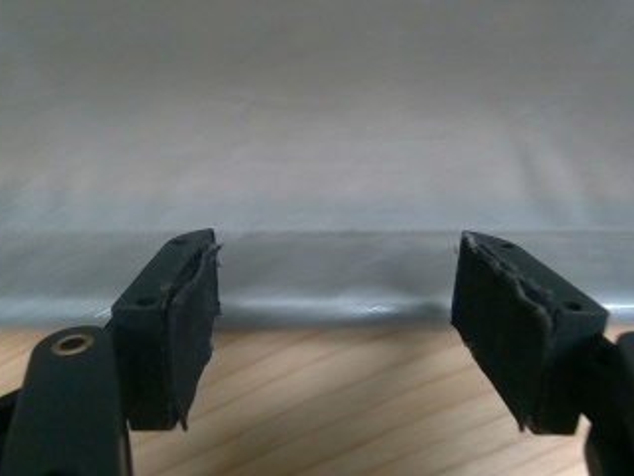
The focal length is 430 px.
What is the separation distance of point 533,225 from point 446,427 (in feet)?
0.221

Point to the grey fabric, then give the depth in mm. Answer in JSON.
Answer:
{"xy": [331, 288], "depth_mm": 121}

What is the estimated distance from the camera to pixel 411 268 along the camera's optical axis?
0.411ft

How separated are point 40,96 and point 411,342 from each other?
15.0 cm

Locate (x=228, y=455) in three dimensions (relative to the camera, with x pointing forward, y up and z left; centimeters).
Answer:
(10.0, -5.1, 2.1)

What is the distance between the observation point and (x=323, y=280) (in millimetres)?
122

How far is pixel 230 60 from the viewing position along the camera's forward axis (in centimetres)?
16.0

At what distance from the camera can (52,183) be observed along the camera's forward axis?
13.1cm

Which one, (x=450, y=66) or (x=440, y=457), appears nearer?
(x=440, y=457)

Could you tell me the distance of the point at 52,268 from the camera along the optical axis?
11.8 cm

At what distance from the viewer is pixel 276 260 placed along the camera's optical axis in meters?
0.124

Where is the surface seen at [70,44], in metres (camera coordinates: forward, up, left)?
(0.160, 0.075, 0.096)

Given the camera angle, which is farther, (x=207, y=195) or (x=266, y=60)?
(x=266, y=60)

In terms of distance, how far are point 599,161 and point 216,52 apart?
14.1 cm

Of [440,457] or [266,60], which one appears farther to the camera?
[266,60]

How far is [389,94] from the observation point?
0.514 ft

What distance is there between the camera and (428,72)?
16.3 centimetres

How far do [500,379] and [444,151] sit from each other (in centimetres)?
9.0
